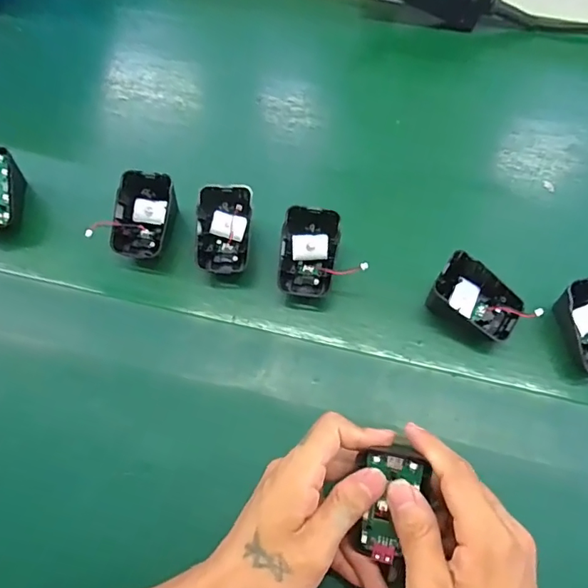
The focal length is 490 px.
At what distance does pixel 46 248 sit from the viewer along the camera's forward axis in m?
0.452

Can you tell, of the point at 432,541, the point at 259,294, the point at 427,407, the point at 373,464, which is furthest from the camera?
the point at 259,294

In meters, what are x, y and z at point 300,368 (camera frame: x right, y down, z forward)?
(0.005, 0.056, 0.361)

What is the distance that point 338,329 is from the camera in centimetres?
39.2

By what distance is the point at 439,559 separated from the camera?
239 millimetres

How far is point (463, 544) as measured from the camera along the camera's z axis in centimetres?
23.7

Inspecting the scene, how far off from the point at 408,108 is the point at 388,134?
44mm

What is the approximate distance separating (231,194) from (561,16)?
40.0 centimetres

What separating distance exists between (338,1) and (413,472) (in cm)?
51.2

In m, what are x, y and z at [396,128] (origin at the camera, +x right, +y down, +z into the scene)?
(0.105, -0.165, 0.514)

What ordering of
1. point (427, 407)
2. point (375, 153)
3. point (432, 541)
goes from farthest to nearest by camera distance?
point (375, 153) > point (427, 407) > point (432, 541)

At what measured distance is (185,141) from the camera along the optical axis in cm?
50.4

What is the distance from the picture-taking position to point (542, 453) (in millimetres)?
327

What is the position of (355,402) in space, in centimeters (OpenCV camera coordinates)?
(4.6, 8.0, 35.5)

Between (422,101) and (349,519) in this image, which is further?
(422,101)

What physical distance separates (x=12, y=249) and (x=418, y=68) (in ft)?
1.449

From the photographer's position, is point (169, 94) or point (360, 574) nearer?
point (360, 574)

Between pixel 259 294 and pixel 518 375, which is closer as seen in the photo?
pixel 518 375

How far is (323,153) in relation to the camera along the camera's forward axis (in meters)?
0.500

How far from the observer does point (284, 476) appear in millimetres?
261

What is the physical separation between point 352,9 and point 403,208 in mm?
250

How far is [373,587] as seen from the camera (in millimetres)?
273

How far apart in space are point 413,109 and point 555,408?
33.9cm
